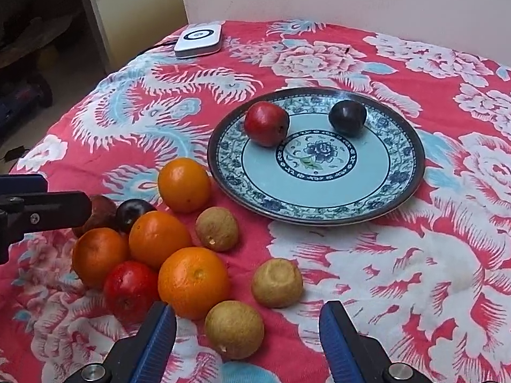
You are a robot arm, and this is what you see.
Operator: Would turning the camera to the left make the bright red fruit located at <130, 292> drift toward the edge of the frame?
A) yes
B) no
Robot: B
Operator: Would taping a card over the right half of the image leave the bright red fruit located at <130, 292> mostly uncovered?
A) yes
B) no
Robot: A
